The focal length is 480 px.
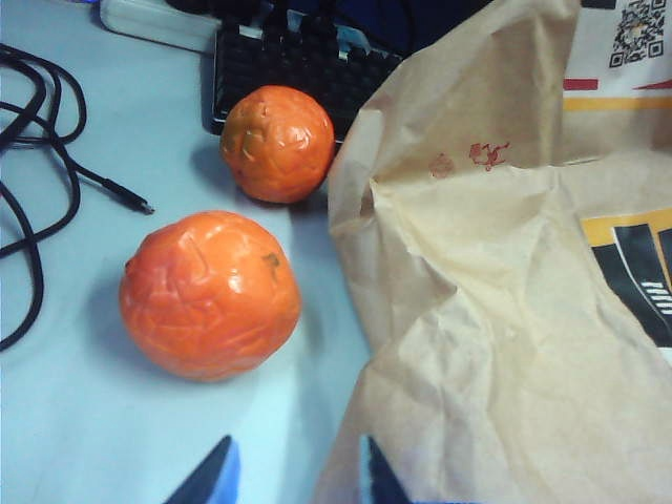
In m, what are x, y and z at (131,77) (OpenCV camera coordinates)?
(-0.175, -0.144, 0.393)

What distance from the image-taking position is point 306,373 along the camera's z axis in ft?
0.829

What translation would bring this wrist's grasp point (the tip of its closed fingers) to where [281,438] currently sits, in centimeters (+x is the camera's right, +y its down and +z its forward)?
(-2.0, 4.9, 13.0)

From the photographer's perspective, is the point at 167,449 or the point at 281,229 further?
the point at 281,229

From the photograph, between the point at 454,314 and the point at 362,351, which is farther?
the point at 362,351

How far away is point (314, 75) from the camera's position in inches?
16.45

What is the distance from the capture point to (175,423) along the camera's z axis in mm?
214

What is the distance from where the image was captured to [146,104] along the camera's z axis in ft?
1.227

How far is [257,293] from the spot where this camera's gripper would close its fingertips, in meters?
0.107

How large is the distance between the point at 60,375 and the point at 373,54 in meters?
0.395

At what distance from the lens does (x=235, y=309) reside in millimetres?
192

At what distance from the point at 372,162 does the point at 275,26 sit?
0.261 meters

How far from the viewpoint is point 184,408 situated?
0.720 feet

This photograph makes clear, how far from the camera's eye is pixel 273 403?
0.235 meters

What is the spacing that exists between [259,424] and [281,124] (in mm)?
177

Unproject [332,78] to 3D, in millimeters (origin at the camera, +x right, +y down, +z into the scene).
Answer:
(-11, -155, 424)

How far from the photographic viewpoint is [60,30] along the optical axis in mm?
407

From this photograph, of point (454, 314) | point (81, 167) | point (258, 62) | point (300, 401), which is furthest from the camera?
point (258, 62)

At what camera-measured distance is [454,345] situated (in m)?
0.184

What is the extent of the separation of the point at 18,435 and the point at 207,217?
115mm

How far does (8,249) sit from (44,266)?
18 millimetres

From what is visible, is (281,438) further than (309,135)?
No

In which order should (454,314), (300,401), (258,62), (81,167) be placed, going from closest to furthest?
(454,314) < (300,401) < (81,167) < (258,62)

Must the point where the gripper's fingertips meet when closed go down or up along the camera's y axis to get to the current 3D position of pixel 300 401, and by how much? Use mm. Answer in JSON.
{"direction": "down", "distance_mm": 37}

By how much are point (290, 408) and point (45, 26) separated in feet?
1.277

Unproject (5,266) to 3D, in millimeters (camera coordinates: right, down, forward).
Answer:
(-170, 7, 240)

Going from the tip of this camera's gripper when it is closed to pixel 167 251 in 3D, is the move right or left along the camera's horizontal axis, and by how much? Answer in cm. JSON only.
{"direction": "left", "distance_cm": 6.2}
